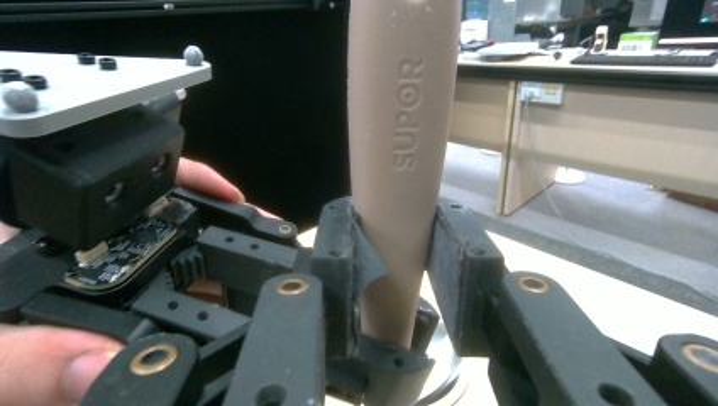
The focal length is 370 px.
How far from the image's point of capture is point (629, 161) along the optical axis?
1413 millimetres

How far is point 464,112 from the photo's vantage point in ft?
5.886

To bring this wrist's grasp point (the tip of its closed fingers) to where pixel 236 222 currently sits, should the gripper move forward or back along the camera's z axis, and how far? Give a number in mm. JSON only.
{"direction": "forward", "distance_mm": 43}

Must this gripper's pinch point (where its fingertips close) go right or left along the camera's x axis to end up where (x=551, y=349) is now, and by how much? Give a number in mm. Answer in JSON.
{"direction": "right", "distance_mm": 20}

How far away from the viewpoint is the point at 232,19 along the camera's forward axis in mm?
1036

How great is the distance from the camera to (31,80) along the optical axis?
9.9cm

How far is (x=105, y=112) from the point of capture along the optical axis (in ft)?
0.345

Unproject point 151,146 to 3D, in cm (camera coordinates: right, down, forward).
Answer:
(-7.2, -2.0, 12.7)

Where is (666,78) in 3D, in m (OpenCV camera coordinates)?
(1.033, -0.417, 1.226)

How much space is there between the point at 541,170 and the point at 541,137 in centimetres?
38.5

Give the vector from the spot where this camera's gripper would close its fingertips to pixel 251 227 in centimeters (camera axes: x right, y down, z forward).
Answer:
(-5.3, 0.4, 4.0)

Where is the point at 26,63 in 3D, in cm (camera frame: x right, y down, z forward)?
(-10.5, -4.4, 11.6)

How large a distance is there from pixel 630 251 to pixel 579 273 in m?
1.365

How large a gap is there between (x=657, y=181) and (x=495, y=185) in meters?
0.853

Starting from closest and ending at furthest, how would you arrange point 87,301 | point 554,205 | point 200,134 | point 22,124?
1. point 22,124
2. point 87,301
3. point 200,134
4. point 554,205

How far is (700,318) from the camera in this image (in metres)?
0.407

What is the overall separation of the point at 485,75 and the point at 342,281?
5.819 feet

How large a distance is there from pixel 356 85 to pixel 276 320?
5.4 centimetres

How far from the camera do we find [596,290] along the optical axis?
45.7cm

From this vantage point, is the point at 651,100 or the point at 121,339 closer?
the point at 121,339

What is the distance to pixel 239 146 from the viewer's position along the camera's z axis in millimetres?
1134

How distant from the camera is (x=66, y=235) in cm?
10.8

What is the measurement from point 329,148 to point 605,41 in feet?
4.670

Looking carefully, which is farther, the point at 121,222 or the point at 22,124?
the point at 121,222

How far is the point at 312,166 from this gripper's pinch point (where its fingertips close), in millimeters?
1245

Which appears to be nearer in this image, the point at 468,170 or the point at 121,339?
the point at 121,339

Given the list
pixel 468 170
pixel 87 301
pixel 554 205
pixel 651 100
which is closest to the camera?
pixel 87 301
